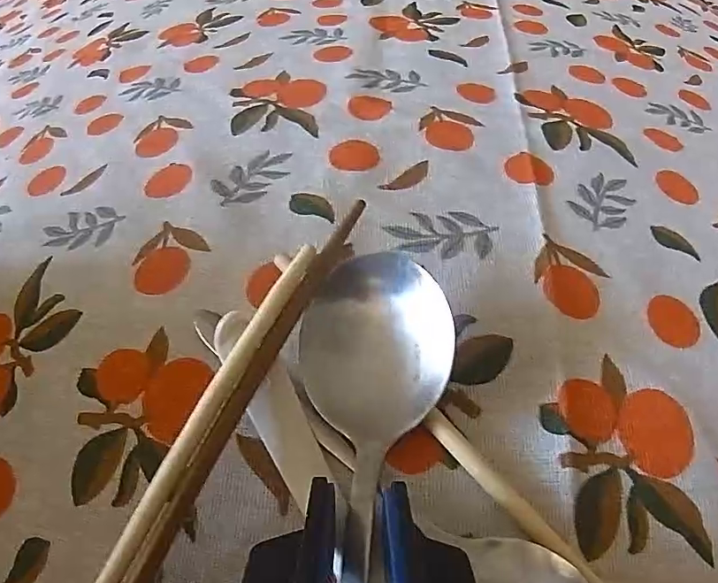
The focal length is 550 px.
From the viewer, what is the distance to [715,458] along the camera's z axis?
0.129m

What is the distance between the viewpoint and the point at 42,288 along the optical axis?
18.0cm

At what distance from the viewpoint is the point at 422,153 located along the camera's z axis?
0.216 metres

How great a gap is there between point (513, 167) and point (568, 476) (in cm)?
12.6

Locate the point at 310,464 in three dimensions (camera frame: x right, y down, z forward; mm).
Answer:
(-12, 44, 134)

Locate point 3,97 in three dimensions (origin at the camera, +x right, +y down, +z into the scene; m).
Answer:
(-0.239, -0.141, 0.298)

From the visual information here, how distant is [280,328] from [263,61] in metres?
0.193

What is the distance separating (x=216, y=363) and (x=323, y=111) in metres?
0.134

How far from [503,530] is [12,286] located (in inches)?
7.56

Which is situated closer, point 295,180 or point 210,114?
point 295,180

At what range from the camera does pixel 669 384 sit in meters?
0.145

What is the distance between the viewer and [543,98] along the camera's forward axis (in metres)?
0.245

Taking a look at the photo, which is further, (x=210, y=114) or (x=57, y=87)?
(x=57, y=87)

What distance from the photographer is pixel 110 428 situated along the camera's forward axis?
0.143 m

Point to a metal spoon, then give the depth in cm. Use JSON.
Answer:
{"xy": [376, 352], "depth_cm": 14.3}

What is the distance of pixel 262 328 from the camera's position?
0.144 metres

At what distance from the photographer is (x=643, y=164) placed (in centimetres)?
21.3
